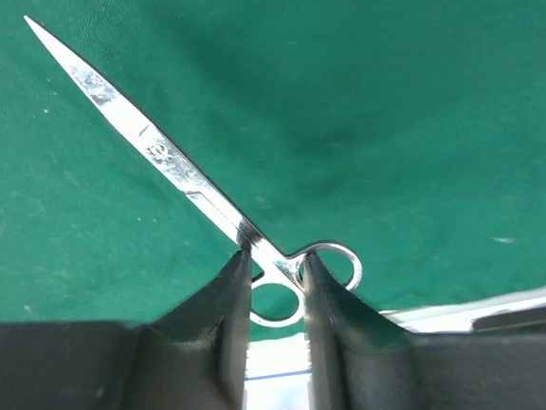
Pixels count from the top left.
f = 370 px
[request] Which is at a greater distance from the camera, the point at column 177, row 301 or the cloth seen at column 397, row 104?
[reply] point at column 177, row 301
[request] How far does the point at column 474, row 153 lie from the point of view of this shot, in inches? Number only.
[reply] 6
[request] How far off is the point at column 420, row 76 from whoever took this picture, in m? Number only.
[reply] 0.13
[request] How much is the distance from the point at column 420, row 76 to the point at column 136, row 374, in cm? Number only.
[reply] 13
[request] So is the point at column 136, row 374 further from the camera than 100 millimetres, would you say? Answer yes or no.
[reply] No.
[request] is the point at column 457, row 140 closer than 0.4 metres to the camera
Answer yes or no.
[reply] Yes.
